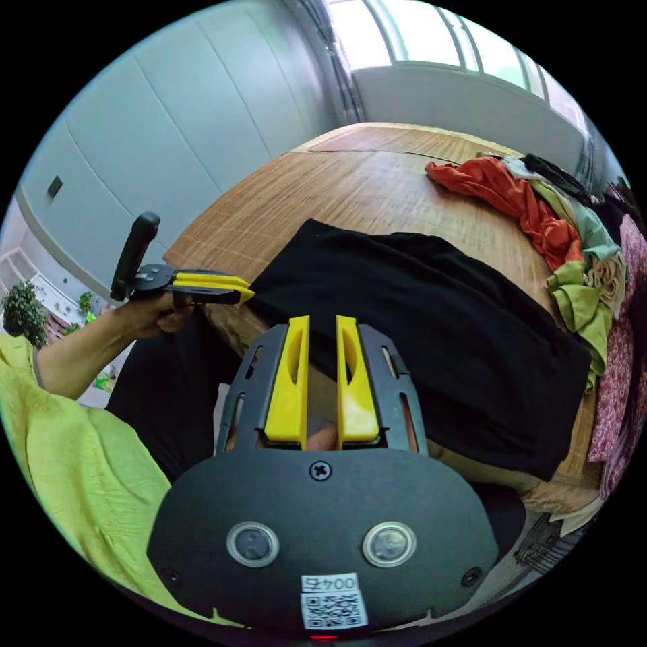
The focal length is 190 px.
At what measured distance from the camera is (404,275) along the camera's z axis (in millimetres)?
347

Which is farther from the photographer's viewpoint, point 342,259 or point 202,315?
point 202,315

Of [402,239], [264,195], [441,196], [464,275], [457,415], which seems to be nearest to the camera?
[457,415]

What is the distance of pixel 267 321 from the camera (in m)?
0.407

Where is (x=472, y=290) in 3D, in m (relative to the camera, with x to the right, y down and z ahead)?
(0.287, -0.072, 0.293)

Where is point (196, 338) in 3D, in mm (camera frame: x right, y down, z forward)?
(-438, 36, 557)

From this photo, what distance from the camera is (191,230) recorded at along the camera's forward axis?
2.690ft

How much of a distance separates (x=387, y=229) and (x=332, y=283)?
9.71 inches

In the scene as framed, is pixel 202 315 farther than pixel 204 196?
No

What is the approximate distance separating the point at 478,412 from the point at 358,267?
35.2 centimetres

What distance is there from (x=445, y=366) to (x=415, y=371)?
0.053 m

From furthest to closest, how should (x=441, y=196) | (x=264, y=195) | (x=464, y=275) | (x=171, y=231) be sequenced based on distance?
1. (x=171, y=231)
2. (x=264, y=195)
3. (x=441, y=196)
4. (x=464, y=275)

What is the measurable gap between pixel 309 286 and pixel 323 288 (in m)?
0.035

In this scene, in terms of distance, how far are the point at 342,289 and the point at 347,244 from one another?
0.125m

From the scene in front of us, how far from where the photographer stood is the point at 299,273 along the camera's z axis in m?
0.422

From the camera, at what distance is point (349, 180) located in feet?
2.078

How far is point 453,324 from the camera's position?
28.2 centimetres

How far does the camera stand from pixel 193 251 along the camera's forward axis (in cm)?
69.3

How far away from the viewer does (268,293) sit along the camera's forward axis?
0.421 metres

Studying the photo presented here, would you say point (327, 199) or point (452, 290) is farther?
point (327, 199)

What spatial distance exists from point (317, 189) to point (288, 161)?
63.7cm

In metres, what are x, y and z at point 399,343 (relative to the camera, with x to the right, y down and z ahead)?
(0.124, 0.025, 0.296)

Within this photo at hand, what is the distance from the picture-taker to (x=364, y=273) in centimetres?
37.1
